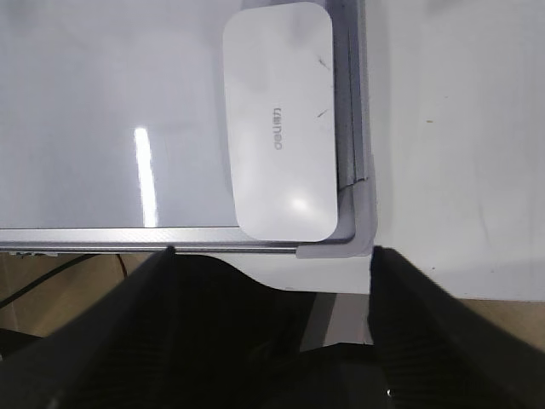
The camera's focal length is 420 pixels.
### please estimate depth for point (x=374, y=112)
Around 0.260m

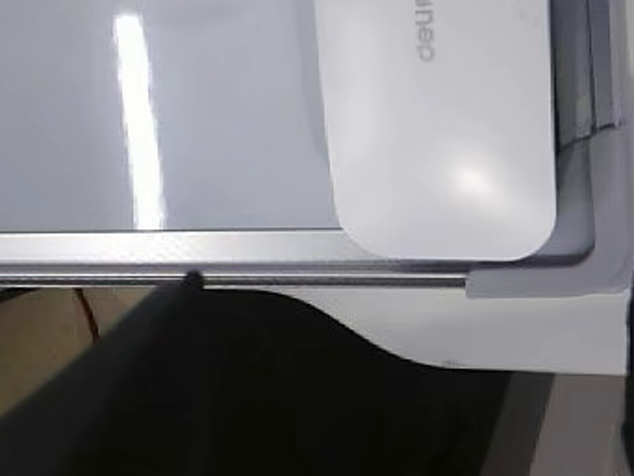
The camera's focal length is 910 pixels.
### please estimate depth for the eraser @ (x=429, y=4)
Around 0.225m

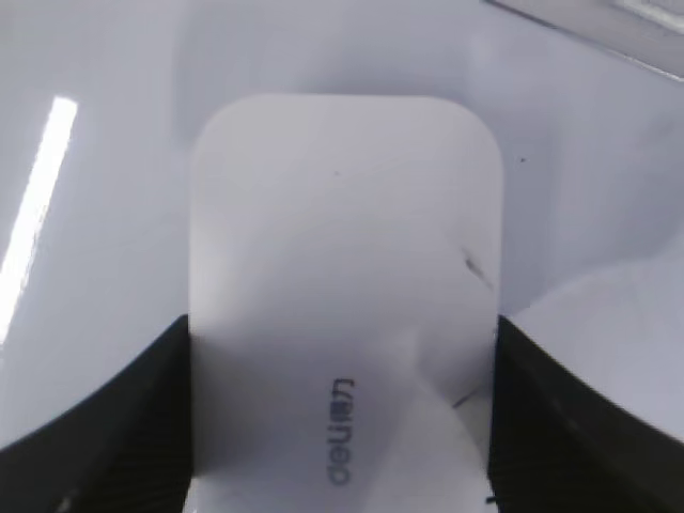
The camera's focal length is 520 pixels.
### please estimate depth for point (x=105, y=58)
Around 0.139m

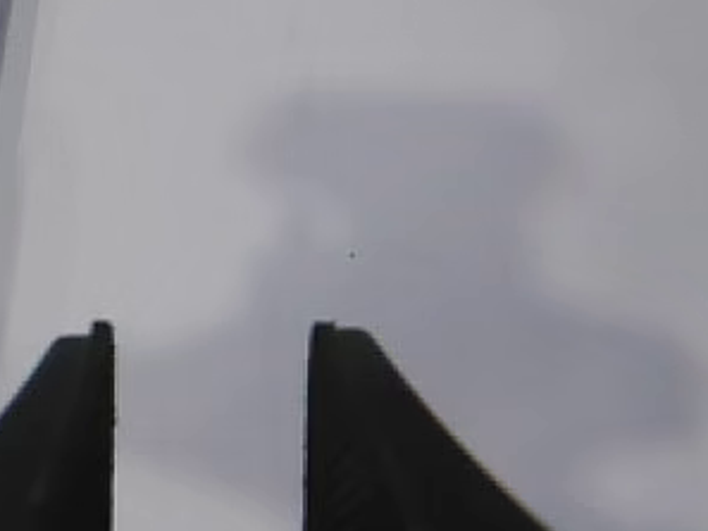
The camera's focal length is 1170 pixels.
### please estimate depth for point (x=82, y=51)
Around 0.384m

